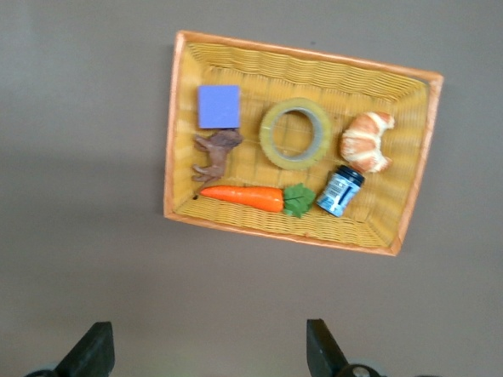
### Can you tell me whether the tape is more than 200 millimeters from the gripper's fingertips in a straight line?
Yes.

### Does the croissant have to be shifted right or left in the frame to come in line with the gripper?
Left.

